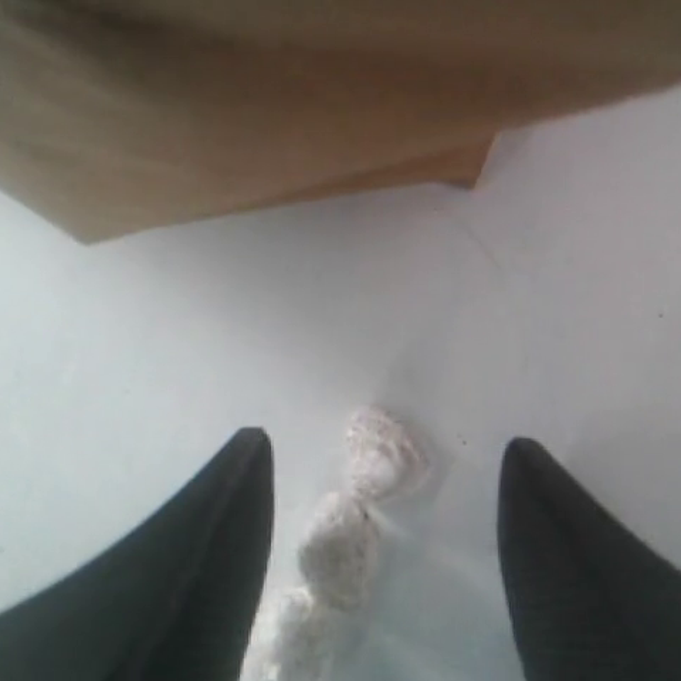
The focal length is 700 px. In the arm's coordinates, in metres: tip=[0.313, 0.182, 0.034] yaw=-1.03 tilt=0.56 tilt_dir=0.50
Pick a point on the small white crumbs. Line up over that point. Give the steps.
Small white crumbs: at (344, 534)
Where the gripper would land: (384, 490)
Error right in the image ~ -0.008 m
Error up in the image ~ -0.008 m
Image right, in the arm's axes = (cos(yaw), sin(yaw)) = (cos(-1.03), sin(-1.03)) = (0.515, -0.857)
Image up, in the arm's axes = (-sin(yaw), cos(yaw)) = (0.857, 0.515)
Move = error right * image right + error up * image up = -0.008 * (0.515, -0.857) + (-0.008) * (0.857, 0.515) = (-0.011, 0.003) m
New position = tip + move = (0.313, 0.182) + (-0.011, 0.003) = (0.302, 0.185) m
Distance to move = sqrt((-0.011)**2 + 0.003**2) = 0.011 m
Already lined up (within 0.02 m)? 0.011 < 0.02, so yes
